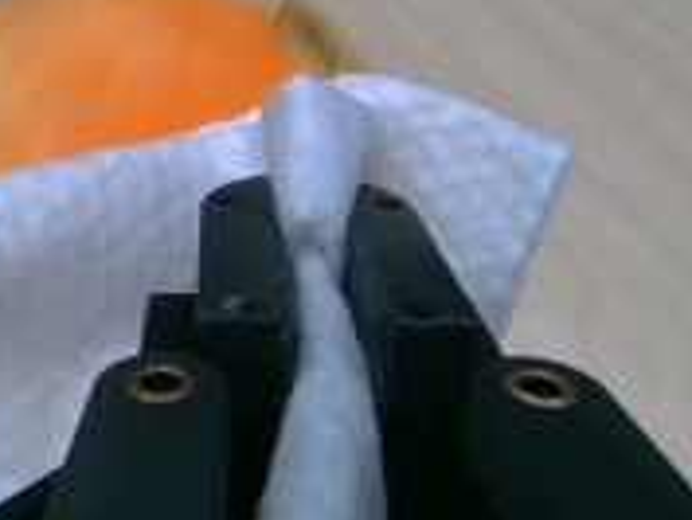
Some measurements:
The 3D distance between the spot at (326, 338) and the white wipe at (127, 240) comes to 37 millimetres.
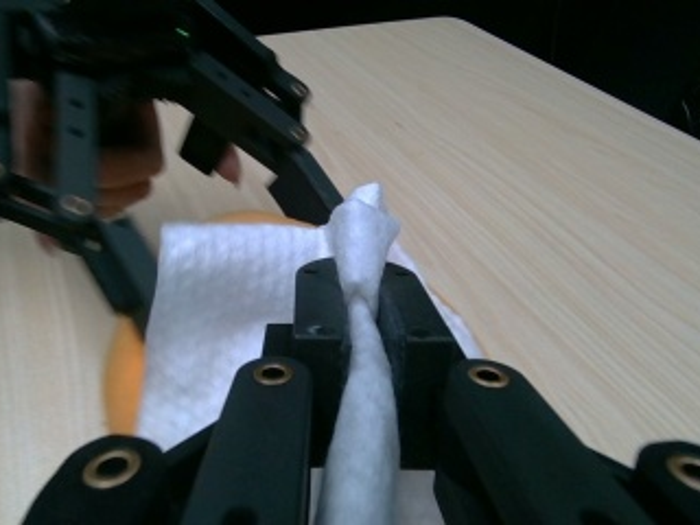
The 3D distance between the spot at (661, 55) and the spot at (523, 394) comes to 1745 millimetres.
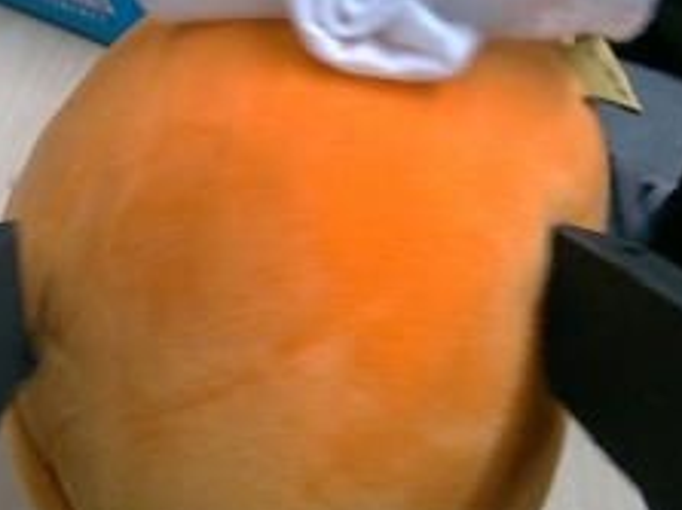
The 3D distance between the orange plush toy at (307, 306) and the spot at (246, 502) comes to 28 millimetres.
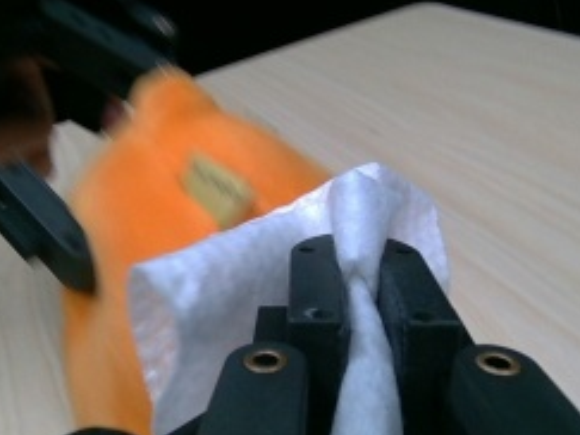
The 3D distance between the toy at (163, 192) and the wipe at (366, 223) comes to 62 millimetres.
